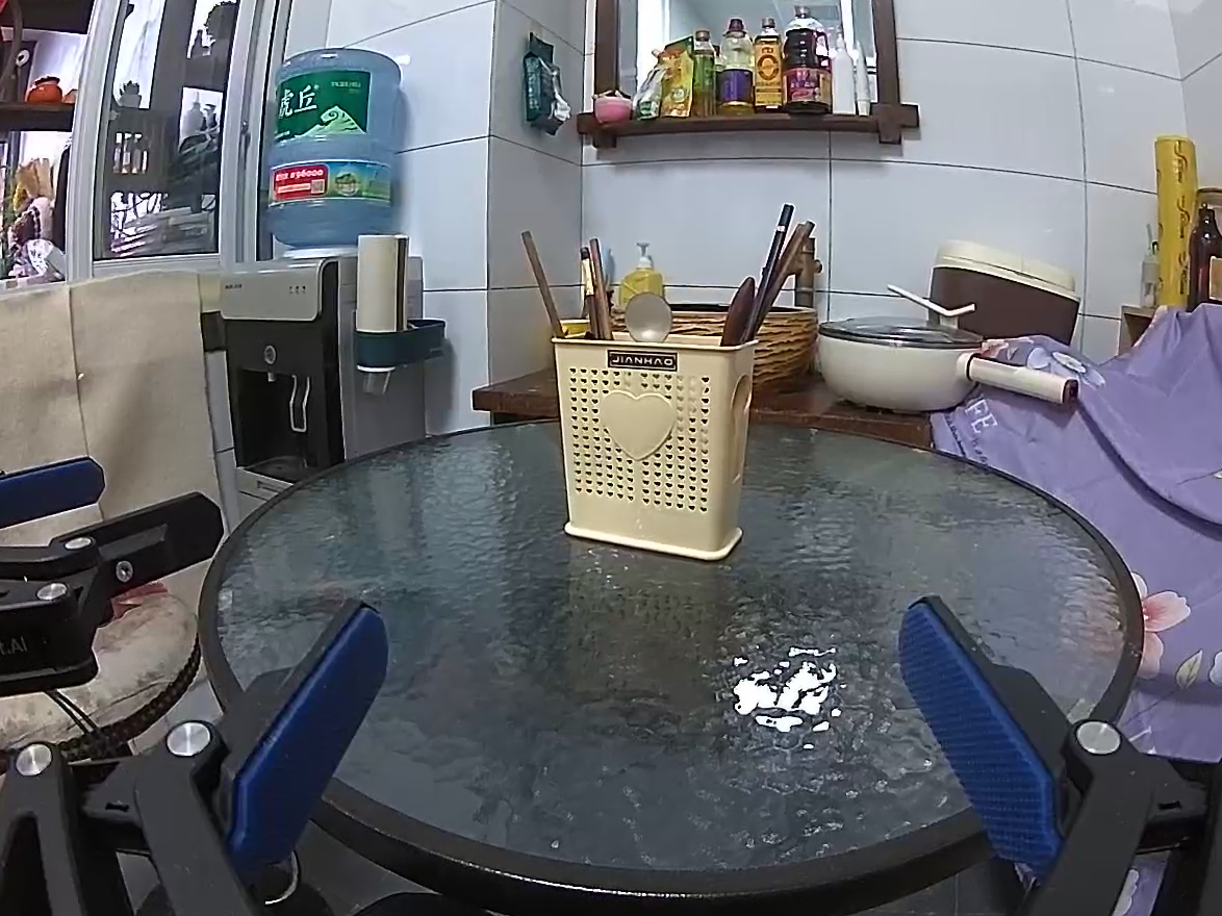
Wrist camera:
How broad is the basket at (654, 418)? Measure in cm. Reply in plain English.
The physical width of the basket at (654, 418) comes out to 13.8cm.
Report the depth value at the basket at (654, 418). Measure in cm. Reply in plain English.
The camera sees the basket at (654, 418) at a depth of 45.5cm.
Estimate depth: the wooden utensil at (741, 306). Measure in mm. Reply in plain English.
The camera is separated from the wooden utensil at (741, 306) by 427mm.
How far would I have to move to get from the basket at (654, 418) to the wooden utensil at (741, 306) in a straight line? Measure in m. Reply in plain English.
The basket at (654, 418) and the wooden utensil at (741, 306) are 0.100m apart.
